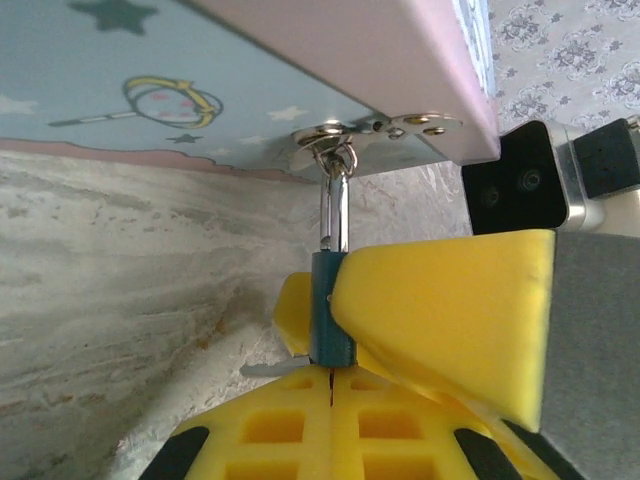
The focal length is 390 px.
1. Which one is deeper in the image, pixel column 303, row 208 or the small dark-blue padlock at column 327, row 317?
Pixel column 303, row 208
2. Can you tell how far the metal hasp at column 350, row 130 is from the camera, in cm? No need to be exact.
9 cm
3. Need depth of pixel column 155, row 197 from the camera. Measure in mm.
100 mm
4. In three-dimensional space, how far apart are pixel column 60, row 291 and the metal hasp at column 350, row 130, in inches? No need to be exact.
3 in
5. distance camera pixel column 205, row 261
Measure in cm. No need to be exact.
11 cm
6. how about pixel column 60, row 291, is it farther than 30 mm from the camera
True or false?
True
